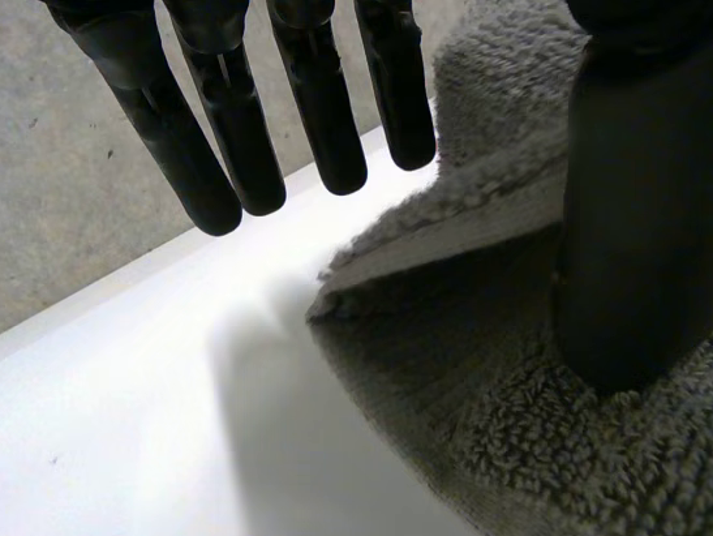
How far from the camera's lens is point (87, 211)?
0.502 meters

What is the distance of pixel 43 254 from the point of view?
19.61 inches

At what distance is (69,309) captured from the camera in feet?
1.434

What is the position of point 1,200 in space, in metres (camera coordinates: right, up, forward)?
(-0.322, 0.062, 0.478)

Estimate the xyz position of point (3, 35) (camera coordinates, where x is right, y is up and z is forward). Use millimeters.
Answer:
(-304, 200, 453)

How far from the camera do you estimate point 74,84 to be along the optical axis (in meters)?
0.477

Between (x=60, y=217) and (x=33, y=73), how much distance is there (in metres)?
0.128

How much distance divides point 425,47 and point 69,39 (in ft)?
1.163

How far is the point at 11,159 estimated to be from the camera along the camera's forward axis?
474 mm

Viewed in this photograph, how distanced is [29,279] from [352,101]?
1.209 ft

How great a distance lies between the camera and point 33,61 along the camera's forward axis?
464 millimetres

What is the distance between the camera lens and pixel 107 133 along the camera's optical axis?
49.4 centimetres

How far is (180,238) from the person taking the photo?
1.651ft

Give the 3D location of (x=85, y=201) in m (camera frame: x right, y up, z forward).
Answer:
(-0.259, 0.064, 0.500)

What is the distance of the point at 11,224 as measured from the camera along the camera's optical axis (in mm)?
485
